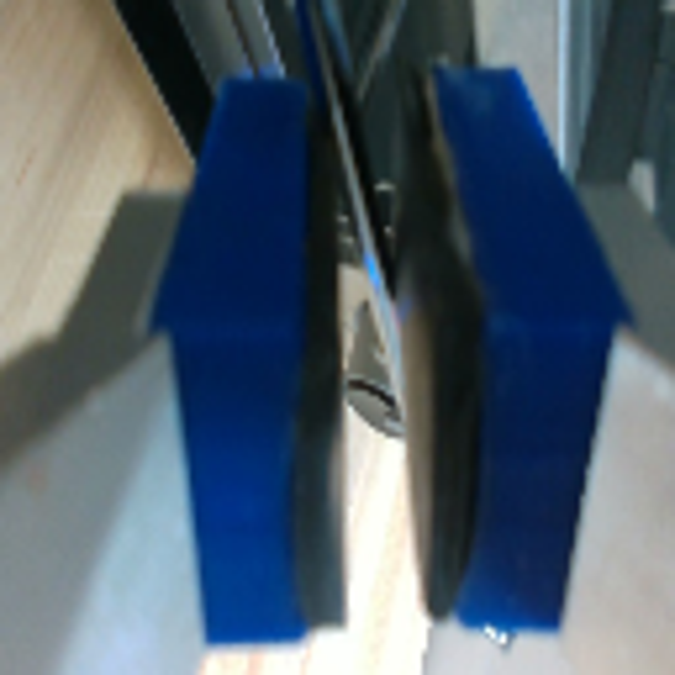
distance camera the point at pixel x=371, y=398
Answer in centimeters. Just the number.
23.5
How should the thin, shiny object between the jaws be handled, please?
Please grip it gently and move it slowly, in case its edge is sharp or it bends.
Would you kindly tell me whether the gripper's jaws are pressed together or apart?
Slightly apart
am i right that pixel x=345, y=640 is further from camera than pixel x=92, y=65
Yes.
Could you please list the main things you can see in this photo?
I can see two gripper fingers with dark inner pads, a thin shiny strip between them, a pale wood-grained surface and some dark and grey items behind.
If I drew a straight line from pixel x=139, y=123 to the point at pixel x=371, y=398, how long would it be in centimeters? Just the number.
10.5
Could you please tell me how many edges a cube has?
Twelve edges
